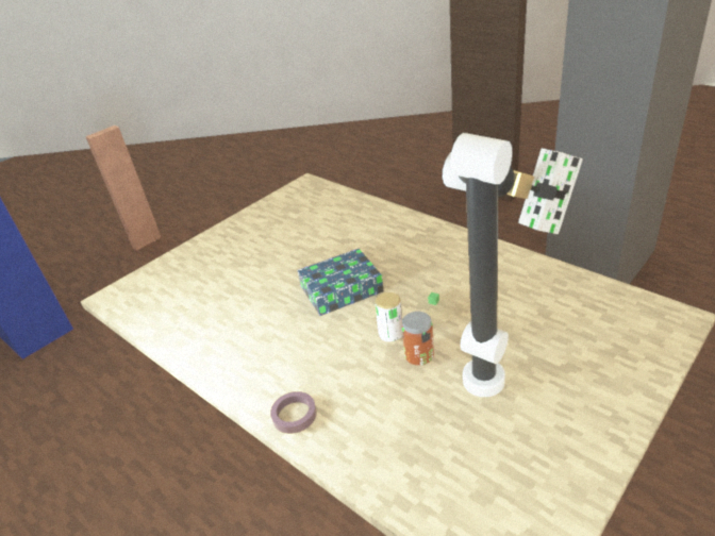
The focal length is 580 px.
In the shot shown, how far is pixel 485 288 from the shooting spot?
3.813 ft

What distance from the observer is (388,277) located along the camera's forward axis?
69.11 inches

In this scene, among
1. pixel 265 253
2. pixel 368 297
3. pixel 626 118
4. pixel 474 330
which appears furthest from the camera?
pixel 626 118

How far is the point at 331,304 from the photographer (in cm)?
164.2

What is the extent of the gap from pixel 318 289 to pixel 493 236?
673 mm

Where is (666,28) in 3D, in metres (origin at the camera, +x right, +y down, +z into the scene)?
(1.073, -0.834, 1.950)

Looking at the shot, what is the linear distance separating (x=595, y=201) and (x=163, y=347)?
5.996ft

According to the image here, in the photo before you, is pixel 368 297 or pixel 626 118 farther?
pixel 626 118

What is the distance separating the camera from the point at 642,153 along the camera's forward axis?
222.6 centimetres

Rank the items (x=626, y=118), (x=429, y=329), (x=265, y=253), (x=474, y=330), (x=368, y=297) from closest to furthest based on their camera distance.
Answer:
(x=474, y=330), (x=429, y=329), (x=368, y=297), (x=265, y=253), (x=626, y=118)

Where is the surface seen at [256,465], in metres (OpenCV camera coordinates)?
(-0.381, 0.753, 2.248)

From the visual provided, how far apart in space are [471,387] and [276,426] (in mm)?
459

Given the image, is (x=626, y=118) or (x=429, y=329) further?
(x=626, y=118)

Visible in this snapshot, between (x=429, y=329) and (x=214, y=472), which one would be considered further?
(x=214, y=472)

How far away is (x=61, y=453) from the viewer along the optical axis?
2.420 m

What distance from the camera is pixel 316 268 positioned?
5.653 ft

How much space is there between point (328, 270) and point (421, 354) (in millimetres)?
429

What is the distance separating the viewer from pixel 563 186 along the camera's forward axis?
133.8 cm

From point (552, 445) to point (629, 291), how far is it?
1.907ft

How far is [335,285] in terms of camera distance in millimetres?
1646

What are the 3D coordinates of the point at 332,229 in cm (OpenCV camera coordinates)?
(-8.5, -13.3, 201.0)

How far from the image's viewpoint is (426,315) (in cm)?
141.2

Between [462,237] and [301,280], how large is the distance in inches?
21.48
